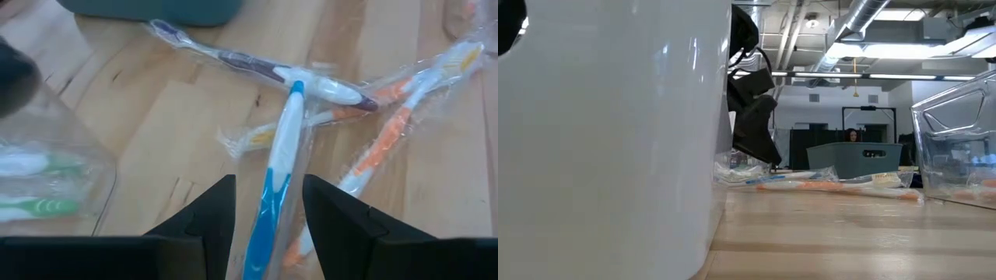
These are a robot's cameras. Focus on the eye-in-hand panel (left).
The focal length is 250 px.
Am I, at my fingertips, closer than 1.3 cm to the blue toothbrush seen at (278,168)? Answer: No.
